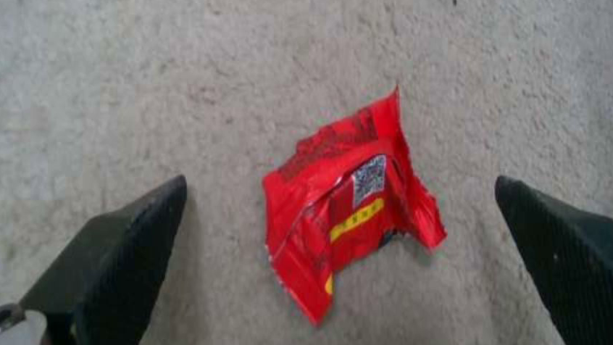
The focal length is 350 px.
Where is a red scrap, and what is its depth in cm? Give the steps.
Location: (349, 212)
Opposite edges: (269, 259), (411, 165)
Apparent size = sqrt((411 - 269)^2 + (259 - 165)^2) = 170 px
True size: about 5.5 cm
Depth = focal length * true size / apparent size = 350 * 5.5 / 170 = 11.3 cm
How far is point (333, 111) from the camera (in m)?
0.148
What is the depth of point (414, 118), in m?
0.155
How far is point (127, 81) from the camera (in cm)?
13.3
